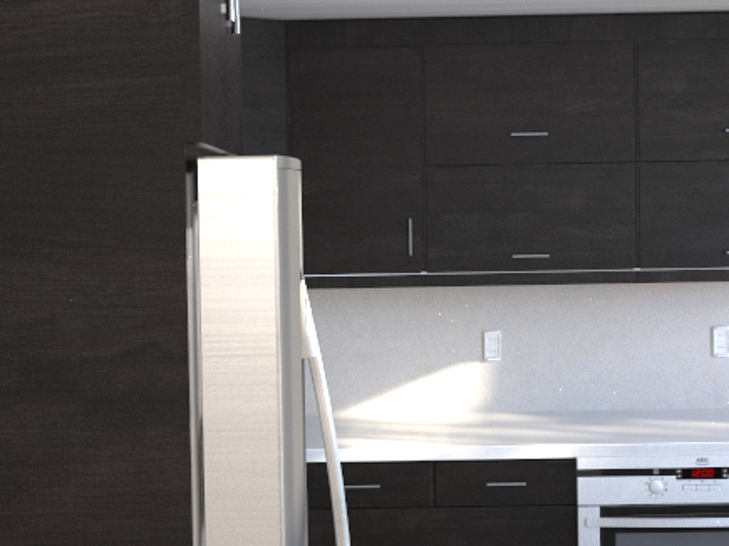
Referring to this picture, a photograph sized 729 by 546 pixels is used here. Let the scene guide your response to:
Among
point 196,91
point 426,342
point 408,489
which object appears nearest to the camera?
point 196,91

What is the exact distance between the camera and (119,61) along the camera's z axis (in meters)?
1.10

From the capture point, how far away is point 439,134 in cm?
503

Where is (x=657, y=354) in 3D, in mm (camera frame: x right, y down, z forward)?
(1055, 292, 5453)

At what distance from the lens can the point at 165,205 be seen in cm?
111

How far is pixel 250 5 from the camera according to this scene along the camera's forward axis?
457 cm

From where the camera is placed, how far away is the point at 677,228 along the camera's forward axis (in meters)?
5.09

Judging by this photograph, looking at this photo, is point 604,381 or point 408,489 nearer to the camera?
point 408,489

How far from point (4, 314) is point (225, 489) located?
22 centimetres

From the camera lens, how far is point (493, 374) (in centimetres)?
543

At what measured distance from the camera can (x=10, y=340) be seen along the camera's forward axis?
1.11 m

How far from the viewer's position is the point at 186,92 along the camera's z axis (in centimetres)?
111

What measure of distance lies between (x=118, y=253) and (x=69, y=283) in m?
0.04

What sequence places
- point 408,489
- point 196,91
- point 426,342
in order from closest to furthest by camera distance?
point 196,91 → point 408,489 → point 426,342

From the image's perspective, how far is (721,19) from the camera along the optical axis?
505 cm

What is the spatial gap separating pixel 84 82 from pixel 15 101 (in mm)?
54

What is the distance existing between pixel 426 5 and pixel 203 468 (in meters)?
3.65

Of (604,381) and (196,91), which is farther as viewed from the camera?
(604,381)

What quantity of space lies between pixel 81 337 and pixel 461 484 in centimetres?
375

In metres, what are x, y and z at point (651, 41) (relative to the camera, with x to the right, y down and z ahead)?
(0.96, -0.78, 5.05)

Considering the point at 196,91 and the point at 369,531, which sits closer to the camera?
the point at 196,91

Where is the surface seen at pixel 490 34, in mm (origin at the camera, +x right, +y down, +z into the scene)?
(422, -806, 5020)

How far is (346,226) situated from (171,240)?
393 centimetres
